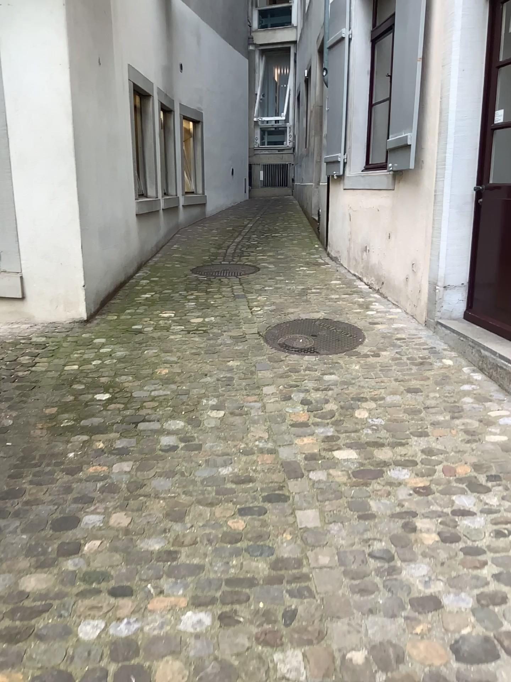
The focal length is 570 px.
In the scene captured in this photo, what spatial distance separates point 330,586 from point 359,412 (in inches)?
47.7

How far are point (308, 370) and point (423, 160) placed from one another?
5.99 feet

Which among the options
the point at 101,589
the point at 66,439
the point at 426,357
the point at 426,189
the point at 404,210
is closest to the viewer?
the point at 101,589

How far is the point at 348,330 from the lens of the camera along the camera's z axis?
13.4ft

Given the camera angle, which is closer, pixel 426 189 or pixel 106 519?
pixel 106 519

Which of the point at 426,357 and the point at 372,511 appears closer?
the point at 372,511

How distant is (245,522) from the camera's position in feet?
7.15

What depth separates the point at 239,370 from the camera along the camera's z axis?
354cm

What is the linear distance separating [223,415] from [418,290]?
198 centimetres

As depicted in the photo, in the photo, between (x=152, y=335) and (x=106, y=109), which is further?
(x=106, y=109)

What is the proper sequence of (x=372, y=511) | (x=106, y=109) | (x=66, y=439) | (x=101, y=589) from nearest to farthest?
(x=101, y=589) → (x=372, y=511) → (x=66, y=439) → (x=106, y=109)

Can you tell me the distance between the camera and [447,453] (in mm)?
2578

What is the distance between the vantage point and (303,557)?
2.00 m

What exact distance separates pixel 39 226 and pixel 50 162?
50 cm

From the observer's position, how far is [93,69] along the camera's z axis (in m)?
4.45

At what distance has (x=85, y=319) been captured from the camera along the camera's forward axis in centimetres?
457

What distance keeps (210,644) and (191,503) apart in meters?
0.68

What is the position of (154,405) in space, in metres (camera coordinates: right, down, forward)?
(-0.55, 0.39, 3.13)

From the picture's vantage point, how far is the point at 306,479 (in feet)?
7.99

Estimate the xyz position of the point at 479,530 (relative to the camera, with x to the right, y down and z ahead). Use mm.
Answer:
(829, 725, 2094)

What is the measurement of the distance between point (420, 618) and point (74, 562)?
1.18m

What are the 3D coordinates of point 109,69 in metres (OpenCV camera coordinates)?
(-1.23, -2.24, 4.81)

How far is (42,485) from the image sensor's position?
2.45 metres
